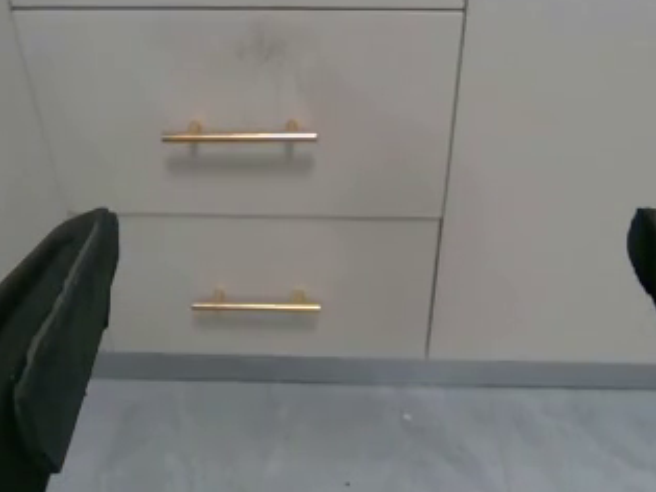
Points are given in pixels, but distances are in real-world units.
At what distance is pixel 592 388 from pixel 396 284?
337 millimetres

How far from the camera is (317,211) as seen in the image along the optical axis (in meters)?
0.716

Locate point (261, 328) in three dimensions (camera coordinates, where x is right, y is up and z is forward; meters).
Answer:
(-0.080, -0.102, 0.830)

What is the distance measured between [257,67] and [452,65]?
17.8 centimetres

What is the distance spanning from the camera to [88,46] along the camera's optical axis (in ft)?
2.002

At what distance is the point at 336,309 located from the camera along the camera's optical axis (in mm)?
807

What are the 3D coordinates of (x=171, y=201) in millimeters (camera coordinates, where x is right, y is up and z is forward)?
(-164, 47, 714)

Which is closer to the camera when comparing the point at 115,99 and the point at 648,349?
the point at 115,99

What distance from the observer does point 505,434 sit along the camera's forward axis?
2.822 ft

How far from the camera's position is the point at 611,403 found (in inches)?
34.91

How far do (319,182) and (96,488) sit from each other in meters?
0.489

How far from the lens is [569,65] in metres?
0.609

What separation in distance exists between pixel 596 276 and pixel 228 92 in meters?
0.462

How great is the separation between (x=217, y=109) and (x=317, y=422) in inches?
17.55

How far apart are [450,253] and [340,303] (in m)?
0.145

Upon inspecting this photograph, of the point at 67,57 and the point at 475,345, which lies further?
the point at 475,345

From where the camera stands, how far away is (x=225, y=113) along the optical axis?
0.645 meters

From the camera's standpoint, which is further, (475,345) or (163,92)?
(475,345)

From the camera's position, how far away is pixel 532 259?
75.4cm

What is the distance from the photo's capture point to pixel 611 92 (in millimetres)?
625

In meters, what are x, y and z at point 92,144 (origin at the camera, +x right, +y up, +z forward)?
(-0.235, 0.101, 0.674)
